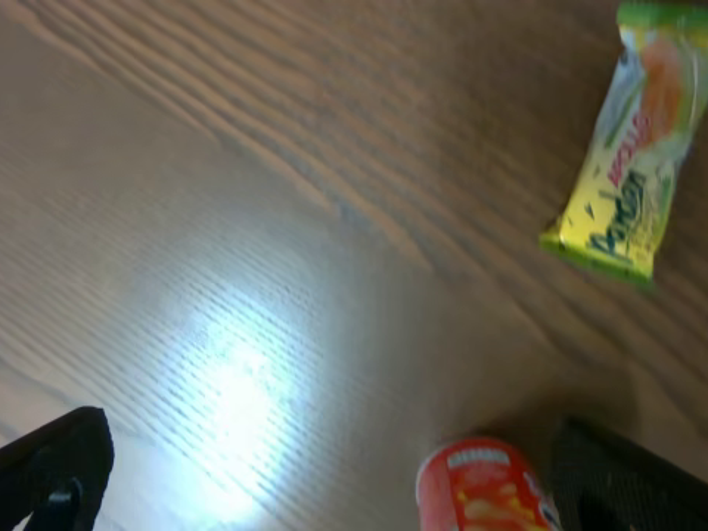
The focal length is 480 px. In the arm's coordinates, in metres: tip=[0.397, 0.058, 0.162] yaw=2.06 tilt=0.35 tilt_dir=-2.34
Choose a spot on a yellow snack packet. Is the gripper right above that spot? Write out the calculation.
Yellow snack packet: pixel (685, 42)
Spot straight below the gripper: (359, 289)
Offset right in the image ~ 0.140 m
Offset up in the image ~ 0.119 m
Image right, in the arm's axes = (cos(yaw), sin(yaw)) = (cos(2.06), sin(2.06)) = (-0.470, 0.883)
Image up, in the arm's axes = (-sin(yaw), cos(yaw)) = (-0.883, -0.470)
Move = offset right * image right + offset up * image up = 0.140 * (-0.470, 0.883) + 0.119 * (-0.883, -0.470) = (-0.171, 0.068) m
Target = tip + move = (0.397, 0.058) + (-0.171, 0.068) = (0.226, 0.126) m
Distance to move = sqrt((-0.171)**2 + 0.068**2) = 0.184 m
Lined up (within 0.02 m)? 0.184 >= 0.02, so no
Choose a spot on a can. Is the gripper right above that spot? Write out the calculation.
Can: pixel (478, 494)
Spot straight below the gripper: (359, 289)
Offset right in the image ~ 0.058 m
Offset up in the image ~ -0.084 m
Image right, in the arm's axes = (cos(yaw), sin(yaw)) = (cos(2.06), sin(2.06)) = (-0.470, 0.883)
Image up, in the arm's axes = (-sin(yaw), cos(yaw)) = (-0.883, -0.470)
Move = offset right * image right + offset up * image up = 0.058 * (-0.470, 0.883) + (-0.084) * (-0.883, -0.470) = (0.047, 0.091) m
Target = tip + move = (0.397, 0.058) + (0.047, 0.091) = (0.444, 0.149) m
Distance to move = sqrt(0.047**2 + 0.091**2) = 0.102 m
Lined up (within 0.02 m)? 0.102 >= 0.02, so no
